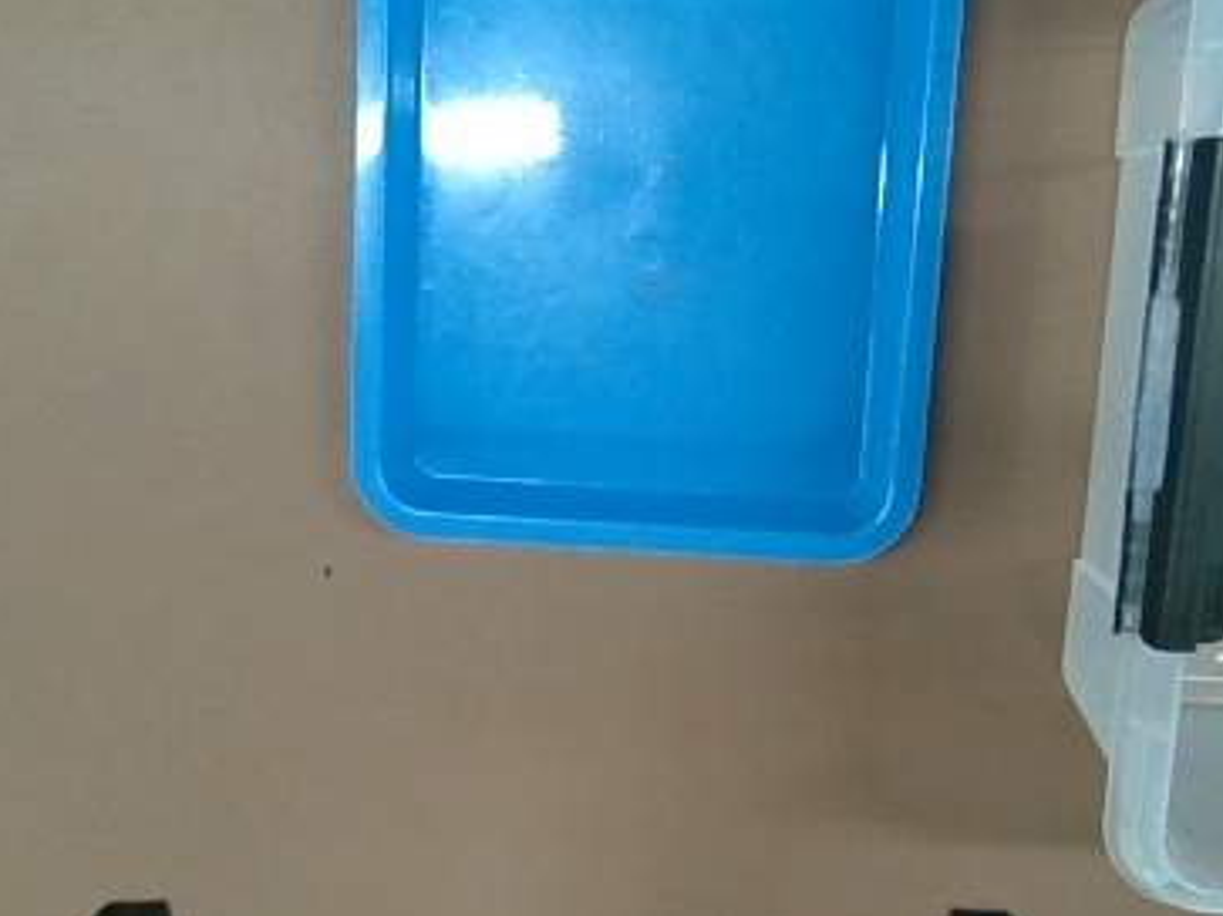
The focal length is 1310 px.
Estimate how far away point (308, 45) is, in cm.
60.2
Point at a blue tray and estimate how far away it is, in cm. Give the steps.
Location: (665, 15)
Edges: (357, 151), (946, 186)
Apparent size = √((946 − 357)² + (186 − 151)²) = 590 px
Physical size ≈ 26.4 cm
Depth = focal length × physical size / apparent size = 1310 × 26.4 / 590 = 58.6 cm
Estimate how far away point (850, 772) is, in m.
0.660
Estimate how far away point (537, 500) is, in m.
0.627
